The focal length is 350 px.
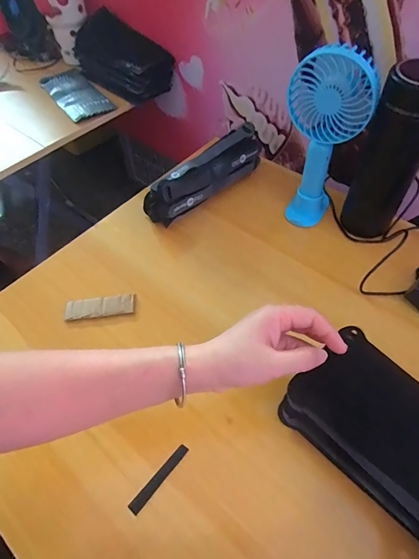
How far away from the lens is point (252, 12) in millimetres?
576

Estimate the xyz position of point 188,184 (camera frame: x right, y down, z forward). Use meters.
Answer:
(-0.031, -0.138, 0.508)

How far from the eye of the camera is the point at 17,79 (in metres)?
0.79

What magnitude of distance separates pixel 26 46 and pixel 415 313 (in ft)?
3.48

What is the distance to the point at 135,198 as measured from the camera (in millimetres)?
567

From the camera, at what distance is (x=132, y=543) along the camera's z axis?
1.010 feet

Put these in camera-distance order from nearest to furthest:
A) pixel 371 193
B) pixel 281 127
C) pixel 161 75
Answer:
pixel 371 193, pixel 281 127, pixel 161 75

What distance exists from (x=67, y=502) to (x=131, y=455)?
6.8cm

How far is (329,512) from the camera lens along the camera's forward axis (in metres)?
0.32

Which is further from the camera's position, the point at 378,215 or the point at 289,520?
the point at 378,215

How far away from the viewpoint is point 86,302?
45.0cm

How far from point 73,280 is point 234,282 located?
0.802ft

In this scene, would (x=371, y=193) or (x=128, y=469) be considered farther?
(x=371, y=193)

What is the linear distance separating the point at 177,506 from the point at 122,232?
376 millimetres

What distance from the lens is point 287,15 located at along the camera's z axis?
0.53m

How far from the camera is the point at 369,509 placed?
0.33 m

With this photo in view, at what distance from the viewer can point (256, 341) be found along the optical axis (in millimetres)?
284

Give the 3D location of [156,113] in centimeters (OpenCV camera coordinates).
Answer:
(-15.0, -47.2, 99.6)

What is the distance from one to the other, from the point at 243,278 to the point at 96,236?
0.785 feet

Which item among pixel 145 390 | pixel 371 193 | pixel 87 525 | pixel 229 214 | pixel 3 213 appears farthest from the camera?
pixel 3 213

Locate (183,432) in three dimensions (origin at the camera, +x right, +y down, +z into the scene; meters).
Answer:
(-0.026, 0.156, 0.356)

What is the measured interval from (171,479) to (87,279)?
314mm
